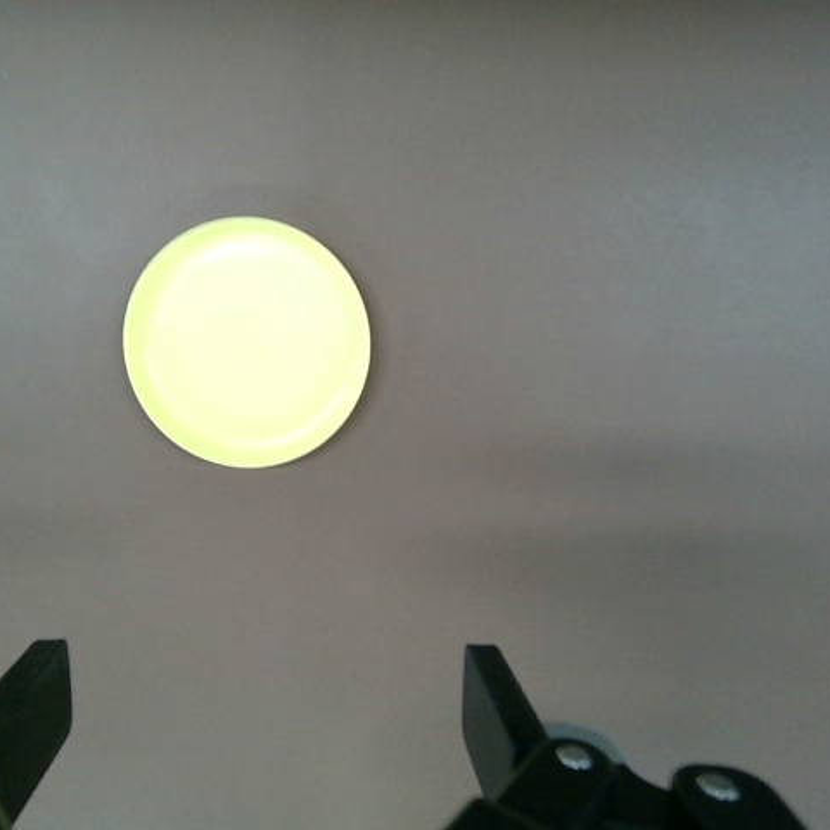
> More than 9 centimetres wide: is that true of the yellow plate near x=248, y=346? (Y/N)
Y
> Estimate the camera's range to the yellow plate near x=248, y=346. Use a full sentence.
As far as I can tell, the yellow plate near x=248, y=346 is 50.7 centimetres from the camera.
